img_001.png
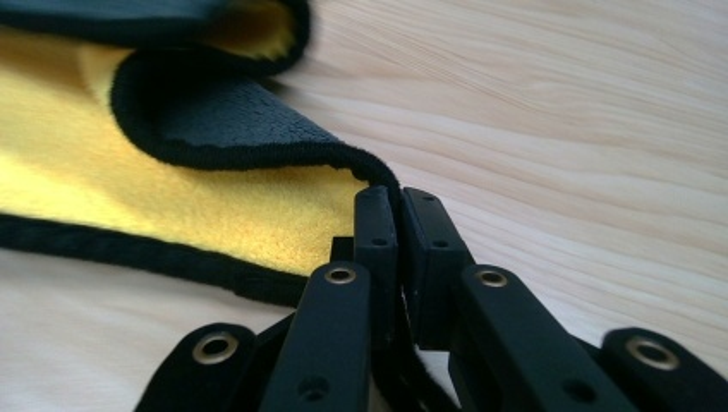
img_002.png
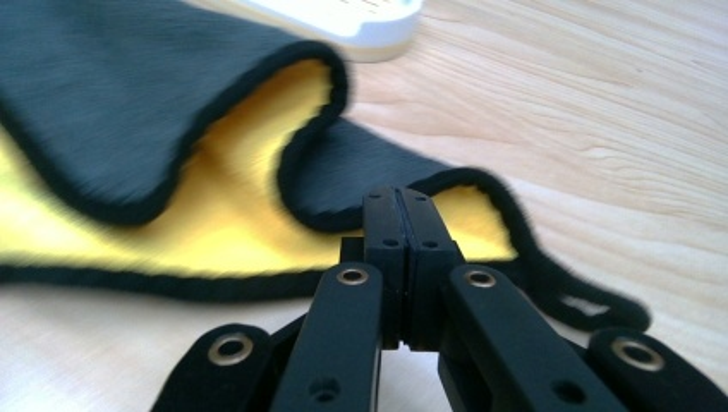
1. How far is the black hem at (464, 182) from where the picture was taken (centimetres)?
15.4 cm.
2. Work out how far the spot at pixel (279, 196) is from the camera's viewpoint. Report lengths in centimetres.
12.4 cm.
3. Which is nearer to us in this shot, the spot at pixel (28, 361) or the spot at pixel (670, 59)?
The spot at pixel (28, 361).
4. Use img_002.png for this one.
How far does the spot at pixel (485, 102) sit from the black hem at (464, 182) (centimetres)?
7.3 cm.
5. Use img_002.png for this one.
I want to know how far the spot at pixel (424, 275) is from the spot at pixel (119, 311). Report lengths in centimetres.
10.5 cm.
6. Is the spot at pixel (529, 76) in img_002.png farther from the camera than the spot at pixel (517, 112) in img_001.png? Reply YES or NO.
YES.
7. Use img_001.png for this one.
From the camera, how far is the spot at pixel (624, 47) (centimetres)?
19.6 cm.
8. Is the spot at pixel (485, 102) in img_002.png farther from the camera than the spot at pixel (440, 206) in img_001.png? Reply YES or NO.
YES.
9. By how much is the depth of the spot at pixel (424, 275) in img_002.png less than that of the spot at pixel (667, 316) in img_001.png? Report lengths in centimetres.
4.1 cm.
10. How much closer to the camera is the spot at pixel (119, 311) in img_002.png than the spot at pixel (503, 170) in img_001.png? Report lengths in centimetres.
2.3 cm.
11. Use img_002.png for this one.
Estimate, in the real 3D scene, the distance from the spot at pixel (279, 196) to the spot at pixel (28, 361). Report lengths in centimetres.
8.8 cm.
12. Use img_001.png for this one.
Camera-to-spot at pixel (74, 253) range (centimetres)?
10.2 cm.
